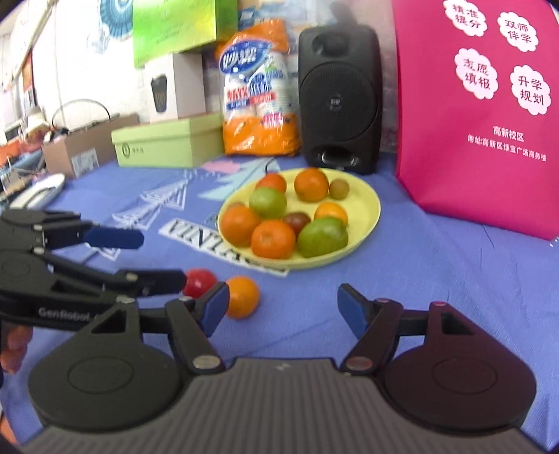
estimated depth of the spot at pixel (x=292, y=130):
44.8 cm
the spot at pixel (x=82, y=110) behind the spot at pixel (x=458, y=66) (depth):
55.9 cm
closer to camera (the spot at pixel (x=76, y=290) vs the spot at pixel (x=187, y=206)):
The spot at pixel (x=76, y=290)
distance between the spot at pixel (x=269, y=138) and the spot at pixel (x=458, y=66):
33.4 cm
